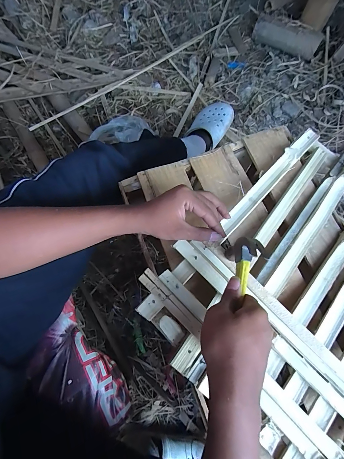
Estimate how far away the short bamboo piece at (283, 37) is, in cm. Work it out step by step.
Opposite edges: (254, 26), (317, 47)
True size ≈ 26.7 cm
Apparent size = √((317 − 254)² + (47 − 26)²) = 66 px
Focal length ≈ 250 px
Depth = focal length × true size / apparent size = 250 × 26.7 / 66 = 101.1 cm
